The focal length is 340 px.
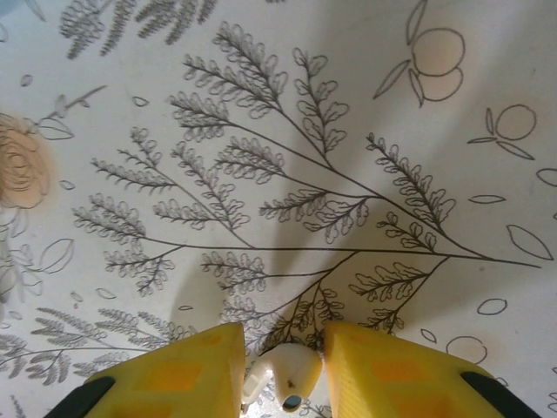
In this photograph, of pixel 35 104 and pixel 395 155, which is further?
pixel 35 104

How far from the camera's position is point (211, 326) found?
0.339ft

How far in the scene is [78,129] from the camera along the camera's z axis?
9.3 cm

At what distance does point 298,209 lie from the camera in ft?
0.274

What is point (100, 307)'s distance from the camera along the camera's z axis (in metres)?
0.114

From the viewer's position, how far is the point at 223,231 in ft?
0.299

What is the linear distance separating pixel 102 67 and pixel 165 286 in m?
0.063

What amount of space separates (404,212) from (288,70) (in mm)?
41

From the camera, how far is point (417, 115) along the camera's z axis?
7.0cm

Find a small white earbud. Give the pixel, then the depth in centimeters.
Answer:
[295,370], 9.2 centimeters

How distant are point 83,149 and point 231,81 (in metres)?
0.049

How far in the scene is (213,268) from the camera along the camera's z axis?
96 mm

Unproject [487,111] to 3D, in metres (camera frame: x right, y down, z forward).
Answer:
(0.041, -0.019, 0.066)

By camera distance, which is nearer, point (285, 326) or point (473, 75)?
point (473, 75)

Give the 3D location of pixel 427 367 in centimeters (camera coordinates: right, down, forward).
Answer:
(2.9, 3.1, 6.6)

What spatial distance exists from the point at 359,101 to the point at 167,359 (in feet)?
0.222

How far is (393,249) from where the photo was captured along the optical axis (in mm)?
80
